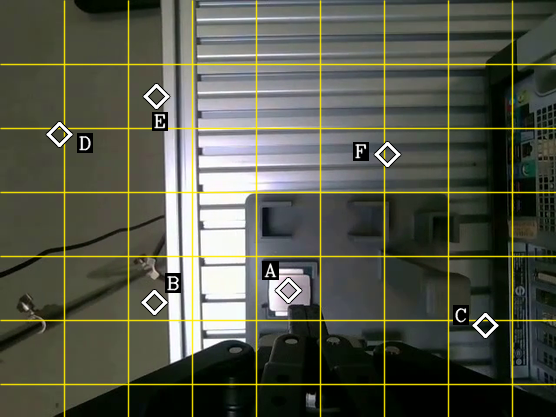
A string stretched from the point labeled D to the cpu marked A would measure 118 cm.
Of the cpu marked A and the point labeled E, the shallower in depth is the cpu marked A.
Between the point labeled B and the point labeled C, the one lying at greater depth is the point labeled B.
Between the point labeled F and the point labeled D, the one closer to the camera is the point labeled F.
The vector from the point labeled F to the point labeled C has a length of 22 cm.
